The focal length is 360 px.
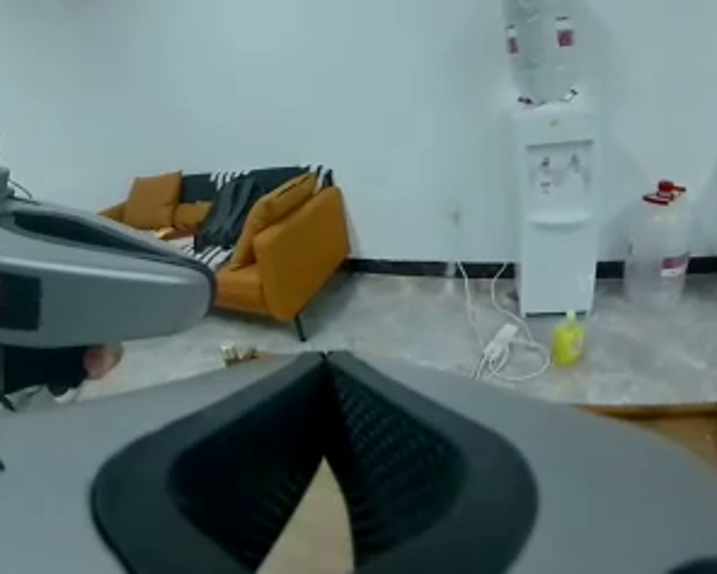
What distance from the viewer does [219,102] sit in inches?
69.69

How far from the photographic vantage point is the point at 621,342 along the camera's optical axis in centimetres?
127.6

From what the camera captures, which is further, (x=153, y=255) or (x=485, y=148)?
(x=485, y=148)

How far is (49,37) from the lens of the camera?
1582 millimetres

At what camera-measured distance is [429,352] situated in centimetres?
147.9

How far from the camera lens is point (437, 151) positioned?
1540 mm

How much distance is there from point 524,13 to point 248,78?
1377 millimetres

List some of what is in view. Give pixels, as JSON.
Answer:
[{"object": "wooden chair", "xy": [679, 422]}]

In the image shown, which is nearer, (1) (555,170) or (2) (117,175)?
(1) (555,170)

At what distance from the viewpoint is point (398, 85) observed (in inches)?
56.09

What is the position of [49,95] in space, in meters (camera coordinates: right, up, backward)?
(-2.141, 1.173, -1.742)

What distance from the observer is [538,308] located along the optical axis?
1500mm

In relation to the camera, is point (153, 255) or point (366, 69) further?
point (366, 69)

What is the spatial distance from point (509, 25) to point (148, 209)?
2.26m

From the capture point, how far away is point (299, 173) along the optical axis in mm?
1800

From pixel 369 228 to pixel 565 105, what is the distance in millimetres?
1107

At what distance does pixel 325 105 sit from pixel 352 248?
792 mm

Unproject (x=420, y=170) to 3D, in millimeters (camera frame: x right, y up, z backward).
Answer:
(296, 530, -1623)
